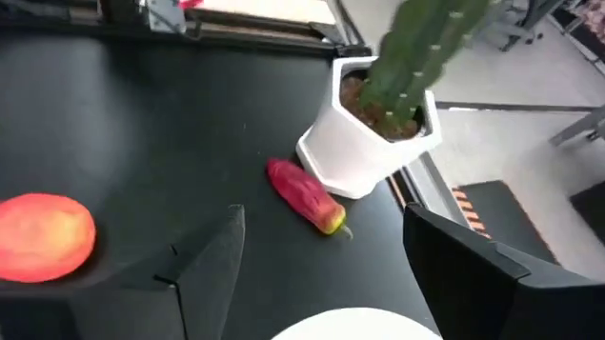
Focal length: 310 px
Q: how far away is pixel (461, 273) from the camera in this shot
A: 2.9in
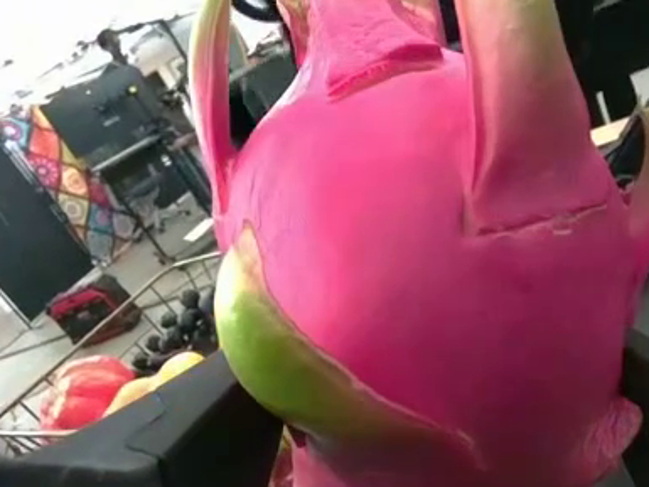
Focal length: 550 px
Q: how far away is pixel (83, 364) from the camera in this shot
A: 17.8in
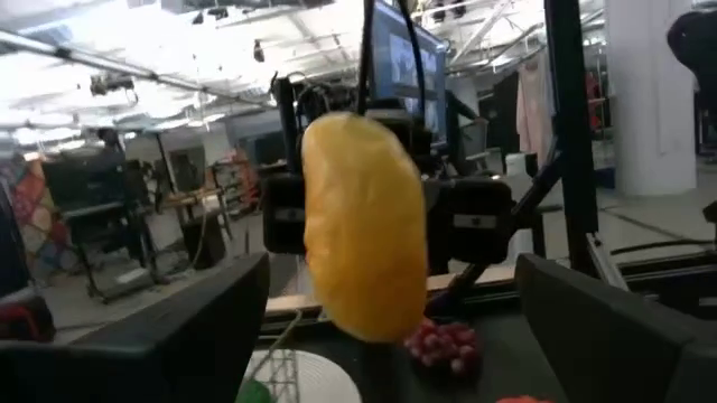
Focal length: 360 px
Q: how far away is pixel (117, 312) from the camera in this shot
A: 123.8in
